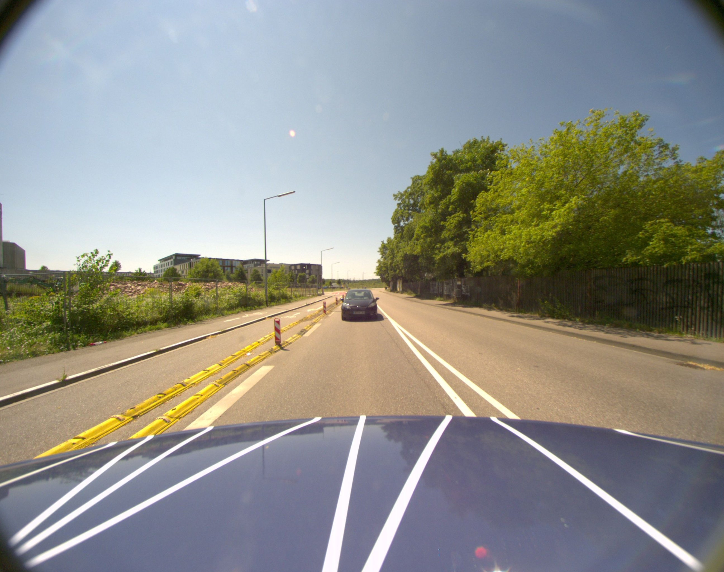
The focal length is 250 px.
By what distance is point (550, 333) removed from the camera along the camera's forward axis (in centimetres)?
877

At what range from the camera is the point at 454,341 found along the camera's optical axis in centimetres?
769

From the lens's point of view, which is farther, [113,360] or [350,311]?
[350,311]

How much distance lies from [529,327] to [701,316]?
4069 mm

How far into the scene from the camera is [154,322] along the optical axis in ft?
31.7

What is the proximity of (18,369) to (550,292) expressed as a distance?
1732 centimetres

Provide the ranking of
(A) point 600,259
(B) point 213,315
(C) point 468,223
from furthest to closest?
1. (C) point 468,223
2. (B) point 213,315
3. (A) point 600,259

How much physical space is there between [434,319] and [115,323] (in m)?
12.8

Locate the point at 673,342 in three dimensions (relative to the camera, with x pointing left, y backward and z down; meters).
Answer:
(-8.47, -6.95, 1.46)

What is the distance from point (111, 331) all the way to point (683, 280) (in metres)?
17.3

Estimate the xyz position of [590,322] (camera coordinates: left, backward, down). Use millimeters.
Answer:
(-8812, -9867, 1291)

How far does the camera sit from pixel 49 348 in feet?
20.3

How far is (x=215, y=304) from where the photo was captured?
13932 millimetres

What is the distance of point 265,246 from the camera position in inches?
768

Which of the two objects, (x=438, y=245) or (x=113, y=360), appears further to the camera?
(x=438, y=245)

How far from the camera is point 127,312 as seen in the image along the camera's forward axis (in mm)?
9668

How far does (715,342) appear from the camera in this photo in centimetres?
663

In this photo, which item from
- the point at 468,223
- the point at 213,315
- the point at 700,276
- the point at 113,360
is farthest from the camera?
the point at 468,223

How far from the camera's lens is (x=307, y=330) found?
9565 mm

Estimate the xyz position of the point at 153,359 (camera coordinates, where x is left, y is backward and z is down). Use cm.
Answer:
(507, -613, 169)

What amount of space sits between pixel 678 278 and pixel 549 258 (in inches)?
125

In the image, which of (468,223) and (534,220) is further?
(468,223)

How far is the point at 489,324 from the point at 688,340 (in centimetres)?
540
